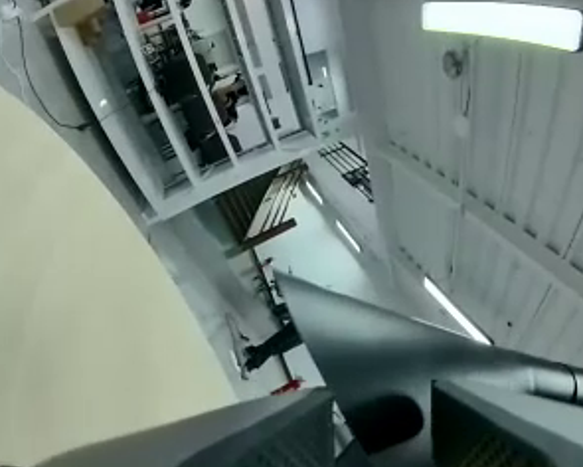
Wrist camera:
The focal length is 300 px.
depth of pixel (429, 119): 2.71 m
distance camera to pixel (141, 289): 0.76 m
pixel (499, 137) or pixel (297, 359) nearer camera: Pixel (499, 137)
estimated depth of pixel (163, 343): 0.75 m
